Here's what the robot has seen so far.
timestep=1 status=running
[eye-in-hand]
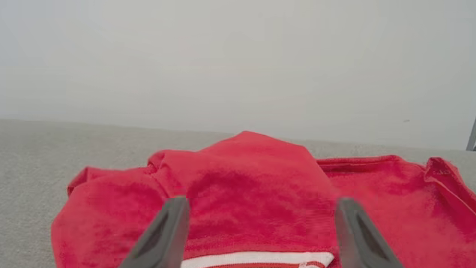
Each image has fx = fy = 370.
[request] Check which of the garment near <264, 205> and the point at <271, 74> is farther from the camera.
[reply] the point at <271, 74>
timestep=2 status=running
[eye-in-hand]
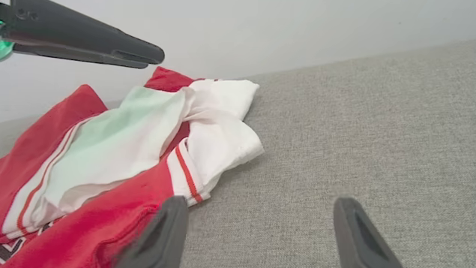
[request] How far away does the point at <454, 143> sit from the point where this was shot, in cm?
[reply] 21.5 cm
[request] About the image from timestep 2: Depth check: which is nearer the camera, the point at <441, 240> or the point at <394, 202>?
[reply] the point at <441, 240>
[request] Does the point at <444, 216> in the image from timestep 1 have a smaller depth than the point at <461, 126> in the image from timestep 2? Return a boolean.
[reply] false
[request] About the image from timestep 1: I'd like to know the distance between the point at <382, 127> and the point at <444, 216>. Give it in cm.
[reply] 35.9 cm
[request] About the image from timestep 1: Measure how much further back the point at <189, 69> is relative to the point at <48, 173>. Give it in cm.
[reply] 28.2 cm
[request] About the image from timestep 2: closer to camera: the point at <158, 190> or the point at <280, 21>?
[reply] the point at <158, 190>
